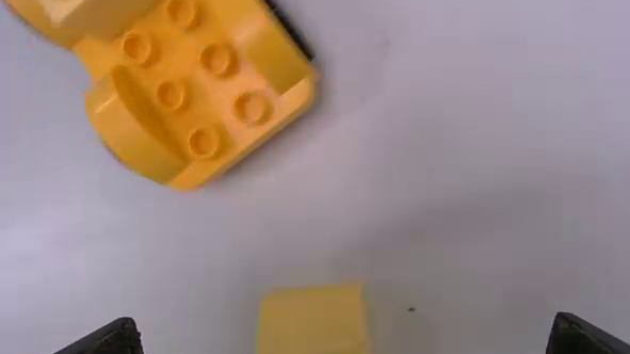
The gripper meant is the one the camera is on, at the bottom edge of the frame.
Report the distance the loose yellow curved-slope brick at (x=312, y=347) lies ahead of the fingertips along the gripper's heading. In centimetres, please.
1.4cm

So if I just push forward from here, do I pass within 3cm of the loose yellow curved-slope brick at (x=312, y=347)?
Yes

